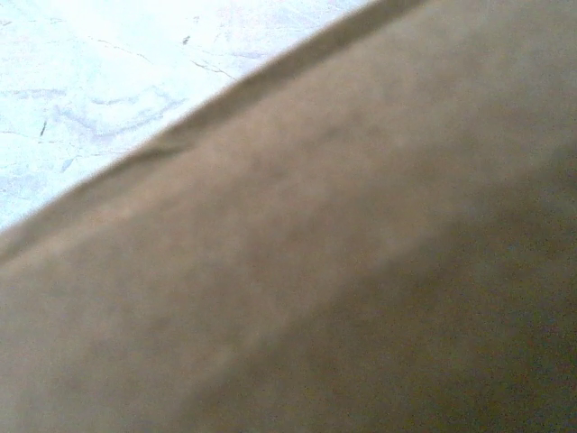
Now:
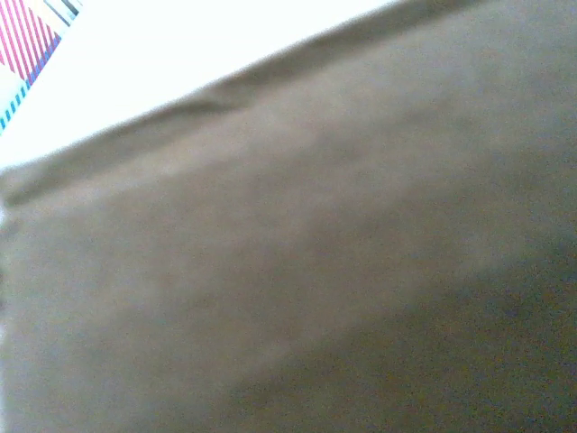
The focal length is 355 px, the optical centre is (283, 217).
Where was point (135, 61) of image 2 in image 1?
out of view
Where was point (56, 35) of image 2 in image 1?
out of view
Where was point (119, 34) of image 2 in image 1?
out of view
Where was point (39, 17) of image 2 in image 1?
out of view
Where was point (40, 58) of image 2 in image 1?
out of view
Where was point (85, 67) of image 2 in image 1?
out of view
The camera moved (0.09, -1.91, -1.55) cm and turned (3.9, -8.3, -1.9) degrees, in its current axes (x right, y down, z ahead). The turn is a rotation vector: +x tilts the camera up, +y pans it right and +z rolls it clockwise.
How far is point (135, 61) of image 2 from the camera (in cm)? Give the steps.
Same point in image 1: out of view, so can't triangulate
Depth by eye ≈ 35.3 cm
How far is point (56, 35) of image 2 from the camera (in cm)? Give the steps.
Same point in image 1: out of view, so can't triangulate
Depth by eye ≈ 48.4 cm
